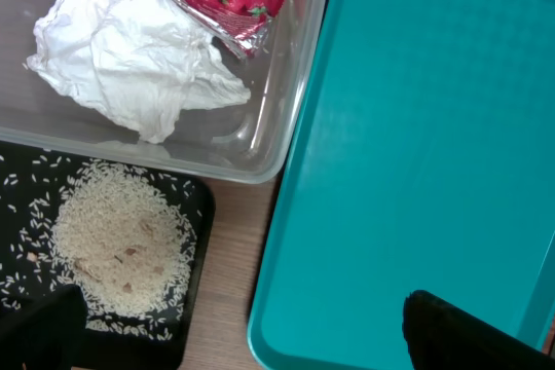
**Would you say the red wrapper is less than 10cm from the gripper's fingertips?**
no

